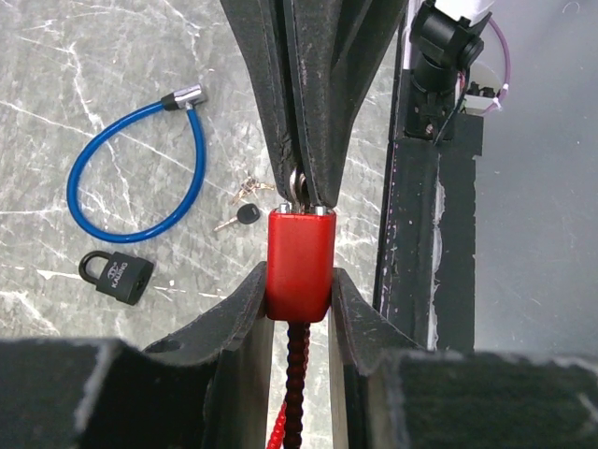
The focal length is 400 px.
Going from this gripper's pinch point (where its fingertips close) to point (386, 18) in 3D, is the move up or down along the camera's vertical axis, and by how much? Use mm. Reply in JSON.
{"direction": "up", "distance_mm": 82}

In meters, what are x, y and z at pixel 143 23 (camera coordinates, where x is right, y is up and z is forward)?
(-0.251, 0.324, 0.665)

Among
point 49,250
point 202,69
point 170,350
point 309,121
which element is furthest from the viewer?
point 202,69

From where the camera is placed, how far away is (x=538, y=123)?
569 millimetres

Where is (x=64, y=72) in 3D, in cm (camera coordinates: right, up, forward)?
(-36.2, 23.4, 63.9)

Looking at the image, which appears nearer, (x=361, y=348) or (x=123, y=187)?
(x=361, y=348)

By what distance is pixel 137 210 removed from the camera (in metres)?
0.557

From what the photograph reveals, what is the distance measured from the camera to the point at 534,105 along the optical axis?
579 millimetres

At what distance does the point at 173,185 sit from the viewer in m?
0.567

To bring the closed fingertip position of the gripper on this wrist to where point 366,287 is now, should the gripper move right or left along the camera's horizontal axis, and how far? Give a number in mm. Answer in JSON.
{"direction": "right", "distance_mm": 84}

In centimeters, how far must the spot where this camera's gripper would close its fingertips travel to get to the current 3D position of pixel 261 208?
40.6

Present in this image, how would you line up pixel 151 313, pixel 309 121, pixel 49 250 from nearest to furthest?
pixel 309 121
pixel 151 313
pixel 49 250

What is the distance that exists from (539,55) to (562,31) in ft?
0.220

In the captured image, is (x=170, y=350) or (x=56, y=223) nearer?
(x=170, y=350)

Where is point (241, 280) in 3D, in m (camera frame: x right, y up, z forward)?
(-0.072, -0.071, 0.519)

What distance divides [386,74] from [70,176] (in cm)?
47.9

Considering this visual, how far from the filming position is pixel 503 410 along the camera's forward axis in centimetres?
3.0

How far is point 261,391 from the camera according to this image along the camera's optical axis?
112 mm

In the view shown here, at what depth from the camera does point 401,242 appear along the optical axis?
52.3 cm

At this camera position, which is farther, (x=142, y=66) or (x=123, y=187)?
(x=142, y=66)

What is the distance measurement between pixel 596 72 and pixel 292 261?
2.339 ft

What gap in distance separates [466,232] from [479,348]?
14.7 centimetres

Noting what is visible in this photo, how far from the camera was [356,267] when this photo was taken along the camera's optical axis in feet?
1.697

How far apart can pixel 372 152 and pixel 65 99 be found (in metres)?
0.465

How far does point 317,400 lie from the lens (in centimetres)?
46.7

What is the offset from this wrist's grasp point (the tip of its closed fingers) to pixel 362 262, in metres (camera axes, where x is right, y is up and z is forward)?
(0.079, -0.030, 0.369)
